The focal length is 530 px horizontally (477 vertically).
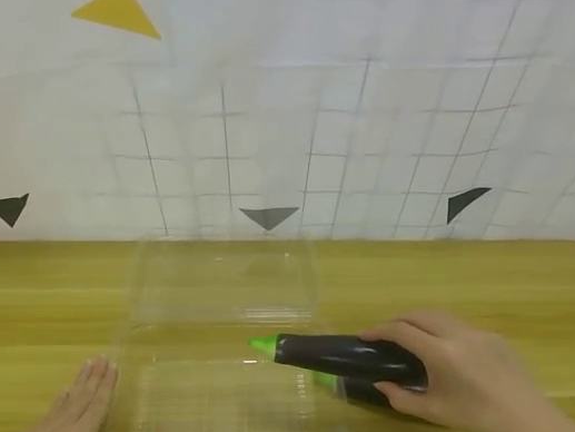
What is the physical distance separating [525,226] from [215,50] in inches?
19.72

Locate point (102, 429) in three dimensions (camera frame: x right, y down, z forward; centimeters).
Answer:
(-15.7, 20.0, 42.9)

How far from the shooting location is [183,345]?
0.58 m

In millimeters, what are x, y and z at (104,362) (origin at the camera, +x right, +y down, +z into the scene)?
(-175, 155, 490)

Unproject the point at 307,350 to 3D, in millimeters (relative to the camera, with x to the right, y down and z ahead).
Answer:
(17, 126, 438)

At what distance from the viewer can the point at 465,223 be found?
748 mm

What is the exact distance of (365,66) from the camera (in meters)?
0.55

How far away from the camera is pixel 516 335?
0.65 meters

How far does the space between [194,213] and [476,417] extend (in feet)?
1.47

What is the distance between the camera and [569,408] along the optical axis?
568 millimetres

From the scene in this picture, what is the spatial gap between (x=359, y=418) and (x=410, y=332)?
180 mm

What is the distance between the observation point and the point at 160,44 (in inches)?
19.81

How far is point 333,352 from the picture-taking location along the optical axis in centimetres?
43.9

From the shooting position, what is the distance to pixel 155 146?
23.69 inches

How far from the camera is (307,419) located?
20.19 inches
